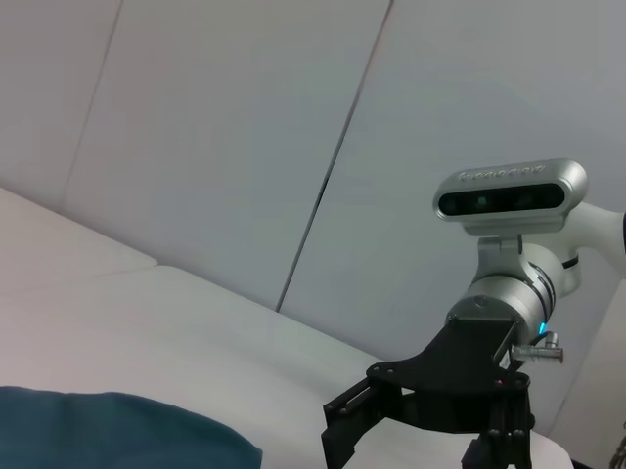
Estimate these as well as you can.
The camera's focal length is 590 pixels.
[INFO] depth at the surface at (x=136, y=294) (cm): 71.9
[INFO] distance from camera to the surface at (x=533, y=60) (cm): 74.3
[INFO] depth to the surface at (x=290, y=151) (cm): 85.0
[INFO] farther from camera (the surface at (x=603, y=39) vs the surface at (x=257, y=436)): surface at (x=603, y=39)
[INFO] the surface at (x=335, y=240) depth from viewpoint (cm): 83.6
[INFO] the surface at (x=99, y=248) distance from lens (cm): 84.6
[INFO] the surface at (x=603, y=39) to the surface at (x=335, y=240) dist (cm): 41.3
